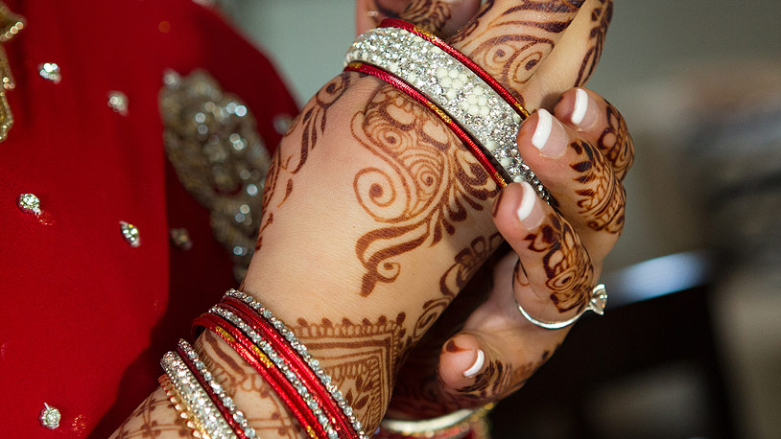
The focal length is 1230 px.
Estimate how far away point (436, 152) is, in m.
0.30
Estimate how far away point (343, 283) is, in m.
0.30
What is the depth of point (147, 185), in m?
0.35
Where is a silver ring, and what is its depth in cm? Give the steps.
Location: (591, 305)
Endpoints: (516, 308), (606, 304)
Span in pixels = √((606 - 516)² + (308 - 304)²) = 90 px
Physical span ≈ 2.5 cm
Distance from the camera = focal length × physical span / span in pixels = 1230 × 2.5 / 90 = 34.2 cm
